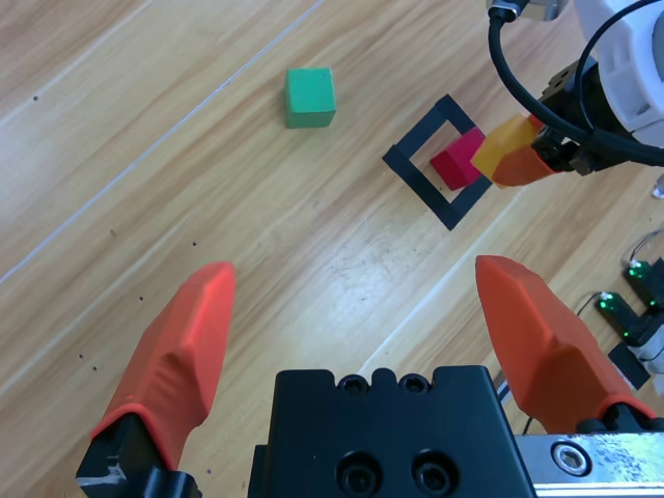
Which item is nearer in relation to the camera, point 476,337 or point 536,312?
point 536,312

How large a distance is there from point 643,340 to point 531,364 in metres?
0.450

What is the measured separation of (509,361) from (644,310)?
0.466 meters

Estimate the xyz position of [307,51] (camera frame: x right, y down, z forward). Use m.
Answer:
(-0.023, -0.198, 0.401)

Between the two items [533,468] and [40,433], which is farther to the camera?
[40,433]

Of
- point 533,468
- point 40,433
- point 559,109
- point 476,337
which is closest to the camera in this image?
point 533,468

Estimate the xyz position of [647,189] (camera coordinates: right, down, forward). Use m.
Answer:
(0.367, -0.073, 0.467)

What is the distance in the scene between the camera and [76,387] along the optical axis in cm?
35.1

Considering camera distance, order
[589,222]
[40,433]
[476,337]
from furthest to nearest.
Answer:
[589,222]
[476,337]
[40,433]

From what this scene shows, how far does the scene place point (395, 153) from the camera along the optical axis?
1.354 ft

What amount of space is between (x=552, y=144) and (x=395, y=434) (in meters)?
0.279

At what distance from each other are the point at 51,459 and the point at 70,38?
369 mm

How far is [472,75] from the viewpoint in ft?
1.418

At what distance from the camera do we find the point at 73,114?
360 millimetres

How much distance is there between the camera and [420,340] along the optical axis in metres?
0.409

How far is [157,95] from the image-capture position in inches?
14.71

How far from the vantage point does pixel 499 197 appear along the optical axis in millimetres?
432

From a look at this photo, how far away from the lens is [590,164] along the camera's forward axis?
0.262m

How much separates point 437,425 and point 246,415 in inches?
13.69

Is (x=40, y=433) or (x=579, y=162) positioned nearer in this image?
(x=579, y=162)

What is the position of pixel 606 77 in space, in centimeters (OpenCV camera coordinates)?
(15.1, -9.6, 22.1)

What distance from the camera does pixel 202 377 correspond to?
10.4cm

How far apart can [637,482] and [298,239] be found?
342 mm
